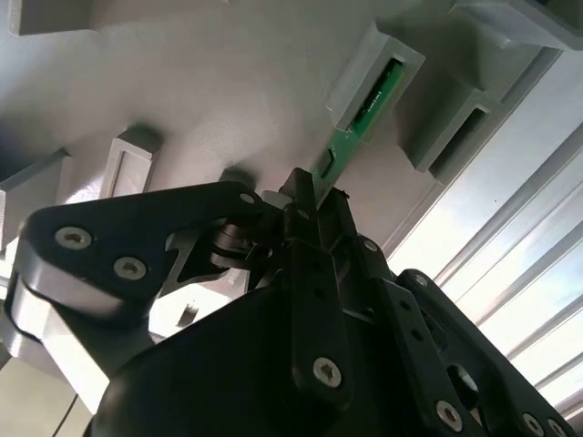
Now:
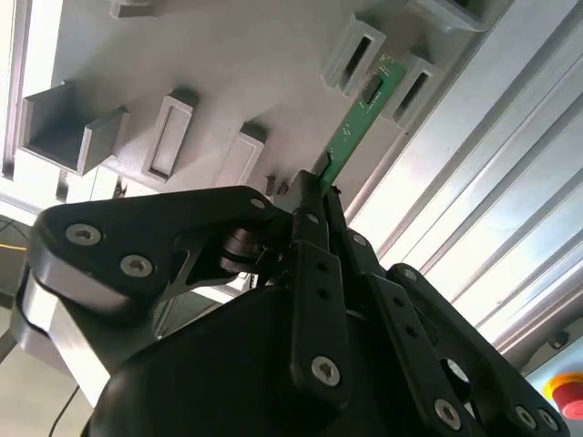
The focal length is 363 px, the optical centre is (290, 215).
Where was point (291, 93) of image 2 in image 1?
[286, 131]
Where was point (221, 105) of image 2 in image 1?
[193, 146]
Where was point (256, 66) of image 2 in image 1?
[237, 95]
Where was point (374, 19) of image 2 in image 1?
[403, 32]
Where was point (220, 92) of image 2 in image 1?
[191, 130]
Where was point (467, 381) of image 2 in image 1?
on the gripper
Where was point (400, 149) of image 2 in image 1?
[431, 200]
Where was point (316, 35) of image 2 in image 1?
[320, 53]
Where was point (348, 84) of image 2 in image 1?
[366, 125]
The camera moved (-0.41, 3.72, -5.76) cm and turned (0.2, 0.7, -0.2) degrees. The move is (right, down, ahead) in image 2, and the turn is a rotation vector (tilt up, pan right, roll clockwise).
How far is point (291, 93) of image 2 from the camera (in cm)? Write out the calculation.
Match in image 1: (286, 131)
Lens distortion: small
Corrected for the turn = (286, 131) rotated by (-0.2, -0.7, 0.2) degrees = (282, 132)
Disparity in y = 132 − 93 = 39 px
Pixels from centre = 132 − 215 = -83 px
Depth = (focal length × move down − pixels from centre × move ahead) / disparity = (363 × 3.72 − (-83) × (-5.76)) / 39 = (1350.36 − 478.08) / 39 = 872.28 / 39 = 22.4 cm
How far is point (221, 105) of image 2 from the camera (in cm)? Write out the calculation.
Match in image 1: (193, 146)
Lens distortion: small
Corrected for the turn = (193, 146) rotated by (-0.2, -0.7, 0.2) degrees = (189, 147)
Disparity in y = 147 − 105 = 42 px
Pixels from centre = 147 − 215 = -68 px
Depth = (focal length × move down − pixels from centre × move ahead) / disparity = (363 × 3.72 − (-68) × (-5.76)) / 42 = (1350.36 − 391.68) / 42 = 958.68 / 42 = 22.8 cm
